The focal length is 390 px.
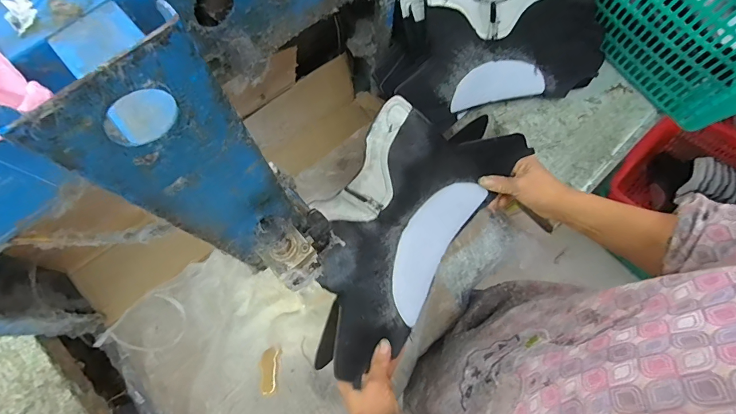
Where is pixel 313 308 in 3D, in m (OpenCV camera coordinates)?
(-0.089, 0.167, 0.632)

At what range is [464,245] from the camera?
0.693 m

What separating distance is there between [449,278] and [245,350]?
1.194ft

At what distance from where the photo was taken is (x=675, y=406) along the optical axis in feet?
0.610

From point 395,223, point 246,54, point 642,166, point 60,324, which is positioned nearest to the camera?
point 246,54

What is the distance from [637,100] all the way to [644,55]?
85 mm

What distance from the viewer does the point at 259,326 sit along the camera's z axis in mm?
639

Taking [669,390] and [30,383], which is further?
[30,383]

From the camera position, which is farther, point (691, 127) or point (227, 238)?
point (691, 127)

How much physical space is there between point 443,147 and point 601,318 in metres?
0.269

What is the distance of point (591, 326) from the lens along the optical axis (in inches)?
11.43

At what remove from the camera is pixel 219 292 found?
633mm

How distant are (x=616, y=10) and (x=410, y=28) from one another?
348mm

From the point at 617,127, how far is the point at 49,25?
78.5cm

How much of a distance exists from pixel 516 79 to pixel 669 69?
23.7 cm

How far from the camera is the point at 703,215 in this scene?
374 millimetres

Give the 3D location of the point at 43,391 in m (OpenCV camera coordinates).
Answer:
(-0.443, 0.252, 0.526)

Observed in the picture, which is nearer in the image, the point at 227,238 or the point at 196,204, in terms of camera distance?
the point at 196,204

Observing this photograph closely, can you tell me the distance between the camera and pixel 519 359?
314mm

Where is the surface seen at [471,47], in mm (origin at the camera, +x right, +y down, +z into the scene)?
(165, -254, 616)

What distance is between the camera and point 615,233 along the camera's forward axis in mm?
429

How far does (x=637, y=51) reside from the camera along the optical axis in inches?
25.59

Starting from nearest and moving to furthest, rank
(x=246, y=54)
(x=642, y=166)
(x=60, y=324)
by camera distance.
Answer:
(x=246, y=54) < (x=60, y=324) < (x=642, y=166)
